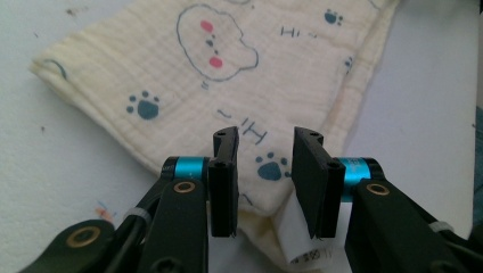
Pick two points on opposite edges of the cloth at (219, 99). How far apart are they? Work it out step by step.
True size: about 15.1 cm
Edges: (45, 49), (345, 136)
Apparent size = sqrt((345 - 45)^2 + (136 - 49)^2) = 312 px
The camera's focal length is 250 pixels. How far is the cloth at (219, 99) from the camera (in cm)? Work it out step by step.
Distance from the camera = focal length * true size / apparent size = 250 * 15.1 / 312 = 12.1 cm
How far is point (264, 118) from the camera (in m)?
0.125
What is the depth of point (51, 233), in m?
0.094
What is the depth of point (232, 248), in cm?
10.2
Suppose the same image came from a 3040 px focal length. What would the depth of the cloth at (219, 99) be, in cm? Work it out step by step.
Distance from the camera = focal length * true size / apparent size = 3040 * 15.1 / 312 = 147.1 cm
